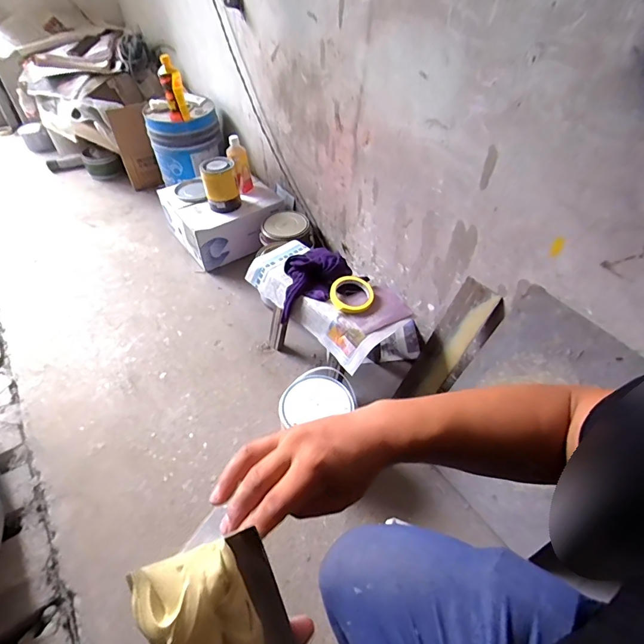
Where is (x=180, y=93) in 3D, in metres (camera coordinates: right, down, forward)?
(-0.497, -0.800, 1.385)

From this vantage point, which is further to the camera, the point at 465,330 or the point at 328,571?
the point at 465,330

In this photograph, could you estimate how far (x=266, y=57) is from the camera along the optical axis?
1.15 metres

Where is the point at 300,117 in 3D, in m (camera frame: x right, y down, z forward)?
(-0.062, -0.582, 1.129)

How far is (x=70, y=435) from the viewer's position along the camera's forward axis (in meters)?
0.92

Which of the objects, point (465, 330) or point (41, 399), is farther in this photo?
point (41, 399)

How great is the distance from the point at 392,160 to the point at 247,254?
2.055 feet

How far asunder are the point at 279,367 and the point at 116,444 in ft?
1.41

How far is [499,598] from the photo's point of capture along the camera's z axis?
44.7 cm

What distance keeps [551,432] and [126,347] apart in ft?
3.55

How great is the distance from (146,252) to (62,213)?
1.633 ft

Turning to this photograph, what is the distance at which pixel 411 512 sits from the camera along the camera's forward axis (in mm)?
887

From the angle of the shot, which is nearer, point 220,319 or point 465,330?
point 465,330

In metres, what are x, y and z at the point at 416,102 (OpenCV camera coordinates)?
(0.183, -0.428, 0.771)

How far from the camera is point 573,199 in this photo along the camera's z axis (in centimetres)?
62.9

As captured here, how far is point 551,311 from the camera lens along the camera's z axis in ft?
2.37

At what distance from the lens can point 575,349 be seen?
691mm

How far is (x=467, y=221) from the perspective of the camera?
2.684ft

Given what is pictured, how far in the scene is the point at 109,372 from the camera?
1055mm

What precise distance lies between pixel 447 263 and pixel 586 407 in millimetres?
598

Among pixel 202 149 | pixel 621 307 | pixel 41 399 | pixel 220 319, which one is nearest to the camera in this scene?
pixel 621 307

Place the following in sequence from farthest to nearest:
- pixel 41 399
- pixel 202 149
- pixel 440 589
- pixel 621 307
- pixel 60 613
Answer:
pixel 202 149 → pixel 41 399 → pixel 60 613 → pixel 621 307 → pixel 440 589

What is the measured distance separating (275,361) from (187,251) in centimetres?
58.3
